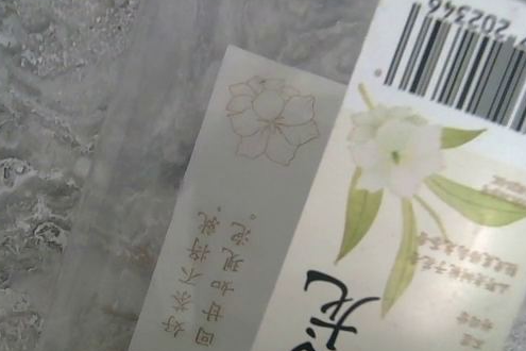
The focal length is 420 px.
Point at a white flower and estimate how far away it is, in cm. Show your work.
Location: (270, 116)
Edges: (228, 111), (318, 129)
Span in the image = √((318 - 228)² + (129 - 111)²) = 92 px
Real span ≈ 2.3 cm
Distance = focal length · real span / span in the image = 420 · 2.3 / 92 = 10.5 cm
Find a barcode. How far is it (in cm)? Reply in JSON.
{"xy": [467, 69], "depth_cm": 5.0}
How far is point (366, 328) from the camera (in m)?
0.054
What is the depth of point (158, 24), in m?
0.105
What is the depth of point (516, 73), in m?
0.050
